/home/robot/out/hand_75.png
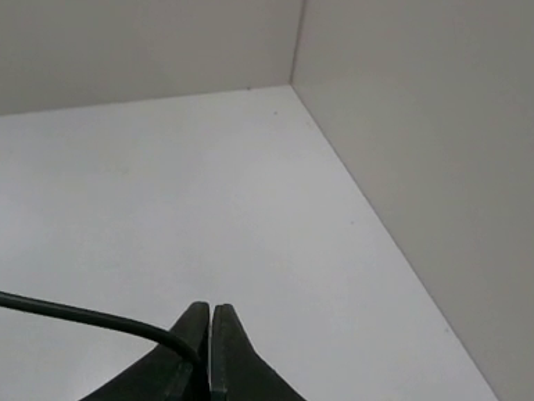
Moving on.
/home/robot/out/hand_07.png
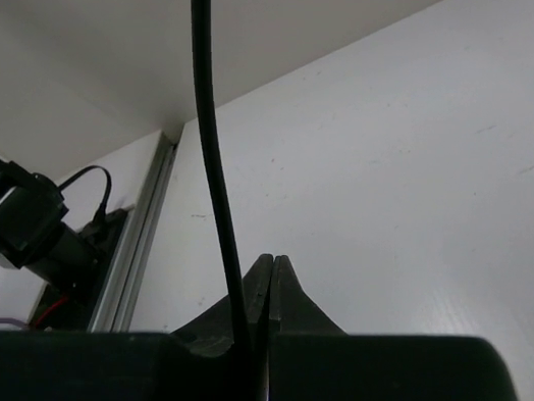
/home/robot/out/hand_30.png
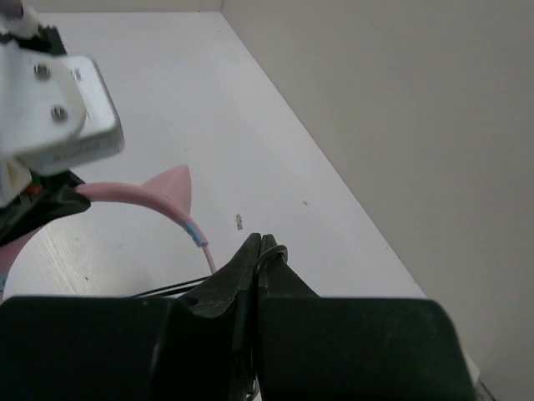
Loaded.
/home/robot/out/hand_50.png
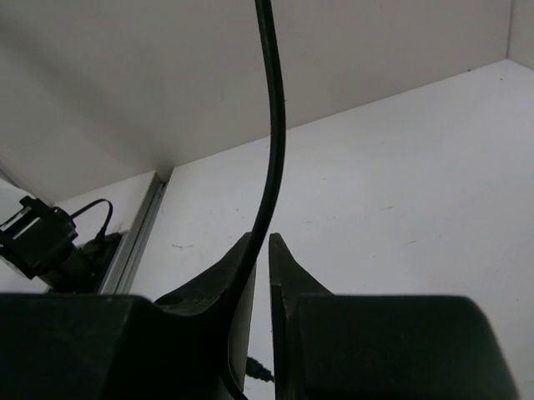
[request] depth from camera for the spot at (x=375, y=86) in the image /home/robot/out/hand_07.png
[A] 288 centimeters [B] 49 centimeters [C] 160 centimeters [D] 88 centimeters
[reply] B
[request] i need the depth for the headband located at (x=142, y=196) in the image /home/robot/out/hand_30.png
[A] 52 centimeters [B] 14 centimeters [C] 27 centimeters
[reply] C
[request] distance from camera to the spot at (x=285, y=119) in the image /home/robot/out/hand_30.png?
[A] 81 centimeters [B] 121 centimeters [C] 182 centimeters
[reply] A
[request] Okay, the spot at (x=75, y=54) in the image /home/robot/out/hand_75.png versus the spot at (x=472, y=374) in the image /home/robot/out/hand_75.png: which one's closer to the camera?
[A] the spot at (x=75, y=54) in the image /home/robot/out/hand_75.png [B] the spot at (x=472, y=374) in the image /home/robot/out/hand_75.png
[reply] B
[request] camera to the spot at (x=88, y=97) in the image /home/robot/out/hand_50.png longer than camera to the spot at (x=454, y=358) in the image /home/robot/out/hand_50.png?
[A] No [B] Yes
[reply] B
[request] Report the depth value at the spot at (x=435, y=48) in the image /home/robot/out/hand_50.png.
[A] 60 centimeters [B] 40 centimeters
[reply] A
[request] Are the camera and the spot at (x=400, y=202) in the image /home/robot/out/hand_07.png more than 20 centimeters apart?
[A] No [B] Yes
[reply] B
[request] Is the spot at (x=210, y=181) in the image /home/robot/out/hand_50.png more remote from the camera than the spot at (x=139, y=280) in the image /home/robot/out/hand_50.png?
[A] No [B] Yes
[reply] B
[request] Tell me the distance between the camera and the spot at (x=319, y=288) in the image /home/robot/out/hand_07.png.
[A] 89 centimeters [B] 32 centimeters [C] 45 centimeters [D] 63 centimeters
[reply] B
